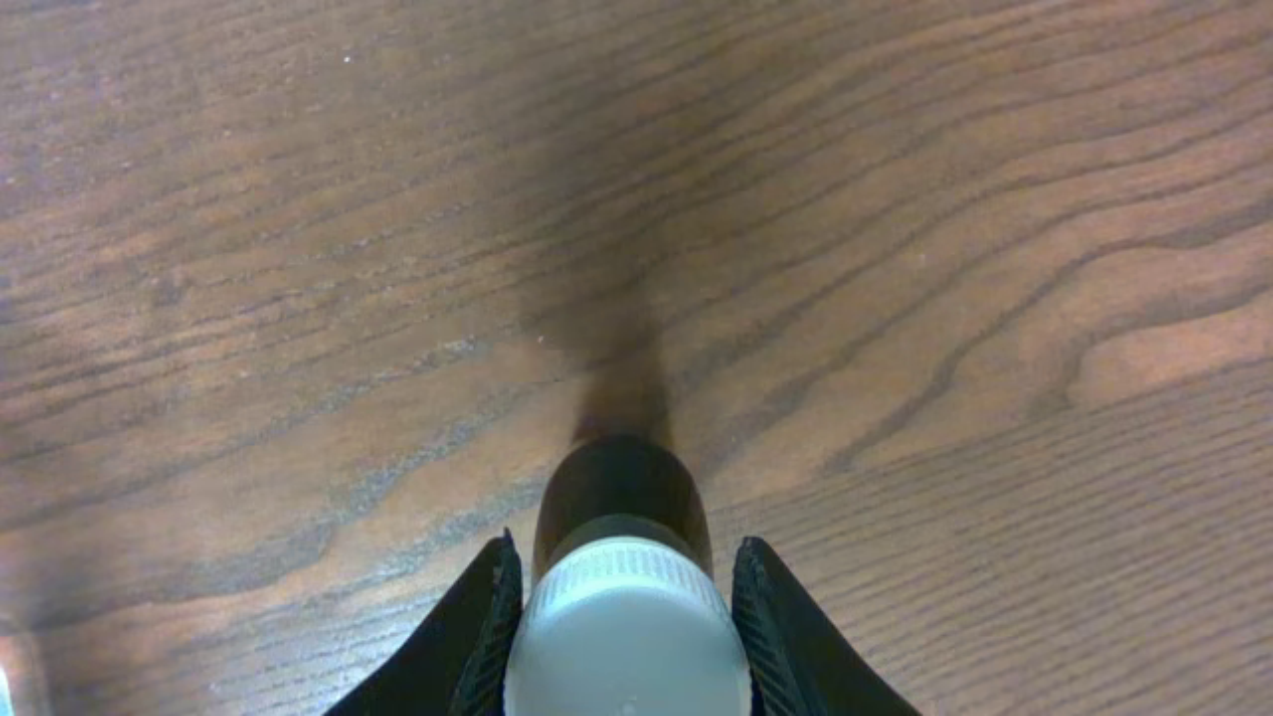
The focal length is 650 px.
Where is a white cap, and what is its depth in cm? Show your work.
Pixel: (625, 645)
Edges: (520, 626), (732, 626)
Apparent span = 732 - 520 = 212 px
Physical span ~ 2.5 cm
Distance from the camera = focal length * physical span / apparent span = 650 * 2.5 / 212 = 7.7 cm
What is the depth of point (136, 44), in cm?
18.8
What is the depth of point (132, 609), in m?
0.180
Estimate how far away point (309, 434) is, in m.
0.184
